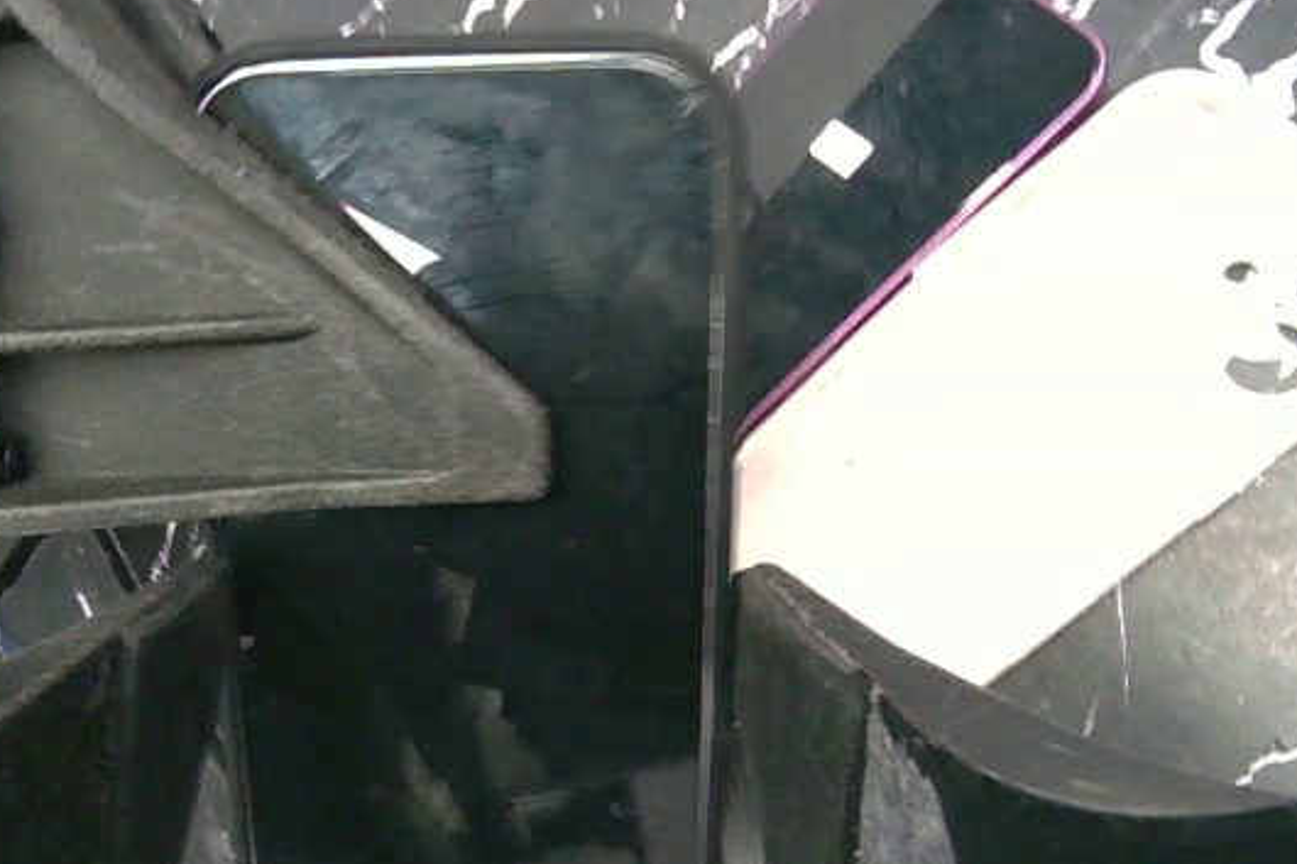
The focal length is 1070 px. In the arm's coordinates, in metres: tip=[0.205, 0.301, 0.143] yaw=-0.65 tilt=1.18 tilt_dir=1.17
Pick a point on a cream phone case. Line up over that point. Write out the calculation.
Cream phone case: pixel (1112, 351)
Spot straight below the gripper: (477, 586)
Offset right in the image ≈ 0.080 m
Offset up in the image ≈ 0.056 m
Image right, in the arm's axes = (cos(yaw), sin(yaw)) = (cos(-0.65), sin(-0.65)) = (0.796, -0.605)
Image up, in the arm's axes = (-sin(yaw), cos(yaw)) = (0.605, 0.796)
Move = offset right * image right + offset up * image up = 0.080 * (0.796, -0.605) + 0.056 * (0.605, 0.796) = (0.098, -0.004) m
New position = tip + move = (0.205, 0.301) + (0.098, -0.004) = (0.303, 0.297) m
Length of the move = sqrt(0.098^2 + (-0.004)^2) = 0.098 m
Lined up already (within 0.02 m)? 0.098 >= 0.02, so no
